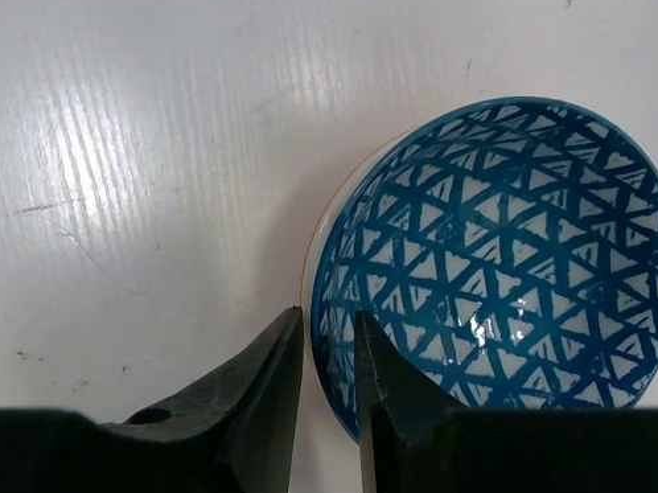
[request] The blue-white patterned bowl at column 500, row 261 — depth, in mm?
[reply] 207 mm
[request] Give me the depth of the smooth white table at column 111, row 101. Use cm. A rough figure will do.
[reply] 19 cm
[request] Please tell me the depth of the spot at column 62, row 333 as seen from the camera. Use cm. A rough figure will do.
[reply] 19 cm
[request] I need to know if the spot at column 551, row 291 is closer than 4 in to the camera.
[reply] No
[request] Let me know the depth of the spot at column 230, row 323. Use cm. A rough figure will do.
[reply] 20 cm
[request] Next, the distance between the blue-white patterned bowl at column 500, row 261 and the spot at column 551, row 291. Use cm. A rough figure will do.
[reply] 2 cm
